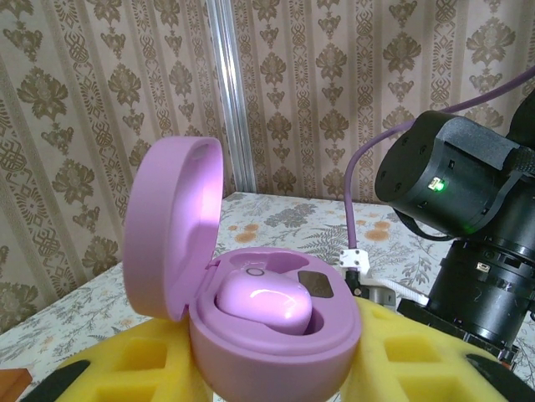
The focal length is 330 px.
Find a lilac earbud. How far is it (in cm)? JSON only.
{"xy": [268, 297], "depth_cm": 7.7}
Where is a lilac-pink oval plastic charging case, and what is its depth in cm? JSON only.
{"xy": [249, 362], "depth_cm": 6.6}
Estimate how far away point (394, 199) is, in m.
0.204
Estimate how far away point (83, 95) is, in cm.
52.1
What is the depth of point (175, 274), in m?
0.078
